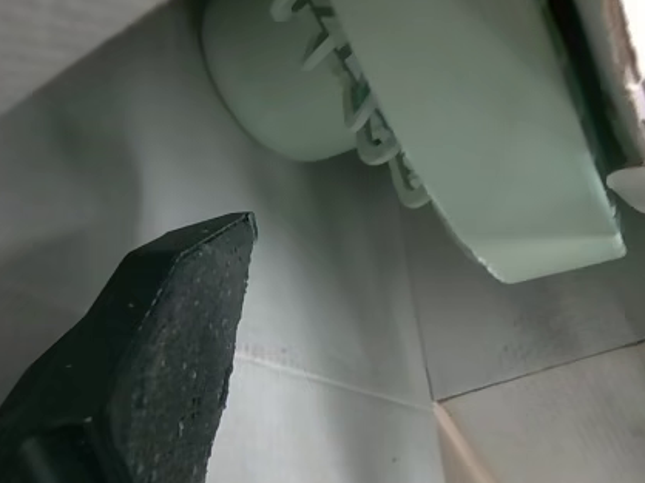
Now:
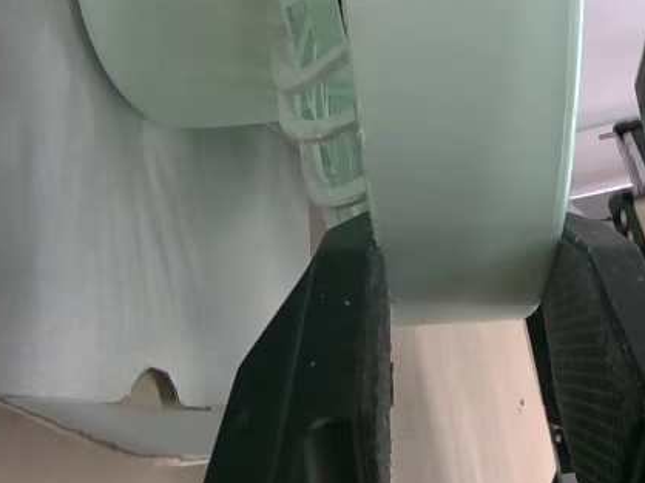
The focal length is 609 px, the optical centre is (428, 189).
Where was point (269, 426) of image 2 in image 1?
on the gripper
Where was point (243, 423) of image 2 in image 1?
on the gripper
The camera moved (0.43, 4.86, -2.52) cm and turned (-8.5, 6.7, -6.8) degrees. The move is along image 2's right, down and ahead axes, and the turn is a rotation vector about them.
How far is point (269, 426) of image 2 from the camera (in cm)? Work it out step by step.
Same point in image 1: it moves with the camera, so can't triangulate
Depth ≈ 6.0 cm
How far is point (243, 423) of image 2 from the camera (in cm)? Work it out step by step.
Same point in image 1: it moves with the camera, so can't triangulate
Depth ≈ 6.0 cm
